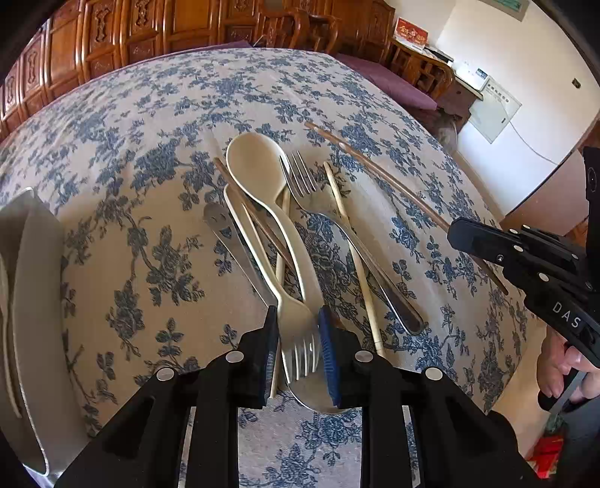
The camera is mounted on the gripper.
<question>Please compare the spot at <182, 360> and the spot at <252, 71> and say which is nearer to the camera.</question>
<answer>The spot at <182, 360></answer>
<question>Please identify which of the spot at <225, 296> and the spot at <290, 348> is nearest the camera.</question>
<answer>The spot at <290, 348></answer>
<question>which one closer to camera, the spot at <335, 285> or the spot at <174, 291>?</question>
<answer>The spot at <174, 291></answer>
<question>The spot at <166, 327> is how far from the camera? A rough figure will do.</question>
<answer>Approx. 12 centimetres</answer>
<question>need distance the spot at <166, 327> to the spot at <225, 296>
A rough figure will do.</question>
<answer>Approx. 4 centimetres</answer>
